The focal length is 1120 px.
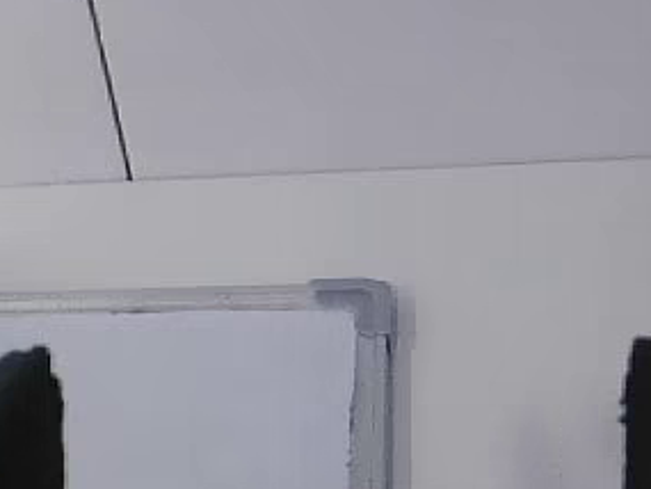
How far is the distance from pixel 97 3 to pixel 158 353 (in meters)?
0.236

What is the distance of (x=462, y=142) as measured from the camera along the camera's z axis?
2.504 feet

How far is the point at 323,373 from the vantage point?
2.020 feet

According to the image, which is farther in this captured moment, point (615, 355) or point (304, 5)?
point (304, 5)

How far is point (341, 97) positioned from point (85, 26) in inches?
6.84

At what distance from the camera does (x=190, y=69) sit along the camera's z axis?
2.437 ft

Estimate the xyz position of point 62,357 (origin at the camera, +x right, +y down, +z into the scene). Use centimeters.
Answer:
(-14.9, 6.4, 64.6)

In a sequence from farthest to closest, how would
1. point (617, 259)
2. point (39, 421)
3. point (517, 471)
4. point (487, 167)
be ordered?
point (487, 167) > point (617, 259) > point (517, 471) > point (39, 421)

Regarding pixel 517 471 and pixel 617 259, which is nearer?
pixel 517 471

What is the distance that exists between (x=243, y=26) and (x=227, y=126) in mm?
80

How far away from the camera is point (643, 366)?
0.112 m

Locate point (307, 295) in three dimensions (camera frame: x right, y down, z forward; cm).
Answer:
(-1.1, 3.0, 66.3)

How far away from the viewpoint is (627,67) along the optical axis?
71.7 cm

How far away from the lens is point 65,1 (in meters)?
0.718

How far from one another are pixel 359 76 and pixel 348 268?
13.4 centimetres

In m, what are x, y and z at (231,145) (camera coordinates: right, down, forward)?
(-0.065, -0.069, 0.779)

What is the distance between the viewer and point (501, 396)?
23.56 inches

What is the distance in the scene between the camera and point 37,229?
0.755 meters

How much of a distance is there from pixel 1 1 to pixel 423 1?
0.272 meters

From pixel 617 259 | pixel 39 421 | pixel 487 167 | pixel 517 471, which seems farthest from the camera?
pixel 487 167

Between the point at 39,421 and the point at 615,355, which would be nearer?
the point at 39,421

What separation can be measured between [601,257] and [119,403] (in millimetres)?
297

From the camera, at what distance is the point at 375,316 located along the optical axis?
2.102 feet
